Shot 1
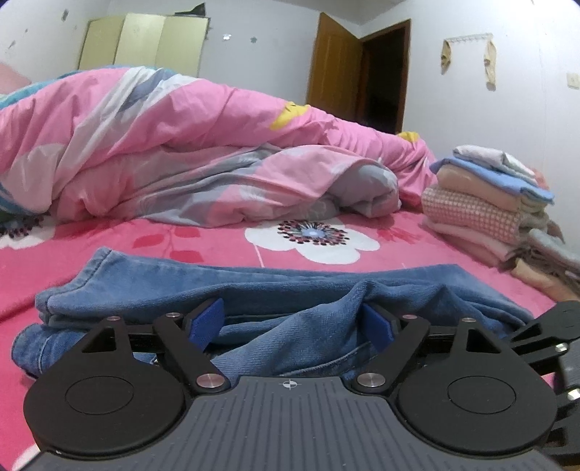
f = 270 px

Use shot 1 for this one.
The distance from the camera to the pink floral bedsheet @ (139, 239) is 0.363 m.
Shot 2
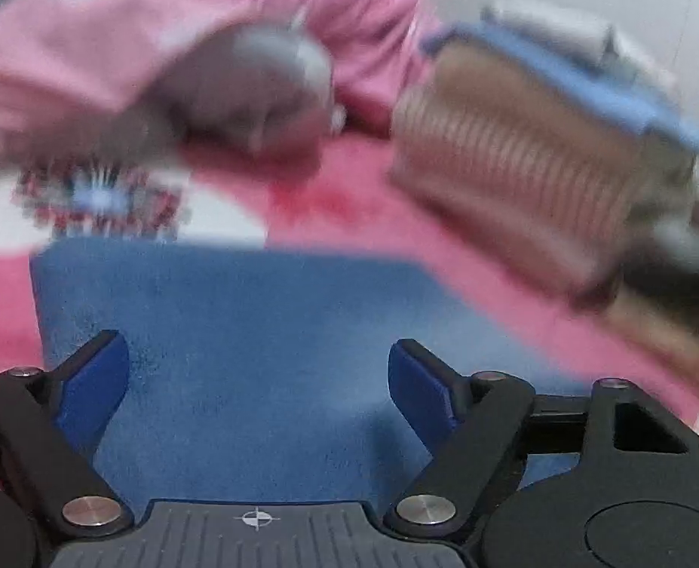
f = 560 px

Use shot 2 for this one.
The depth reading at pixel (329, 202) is 0.529 m.
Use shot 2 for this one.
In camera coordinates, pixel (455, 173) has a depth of 0.558 m.
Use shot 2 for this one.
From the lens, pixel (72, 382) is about 0.104 m away.
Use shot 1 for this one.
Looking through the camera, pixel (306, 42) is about 2.289 m away.
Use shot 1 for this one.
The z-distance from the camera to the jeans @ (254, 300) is 0.143 m.
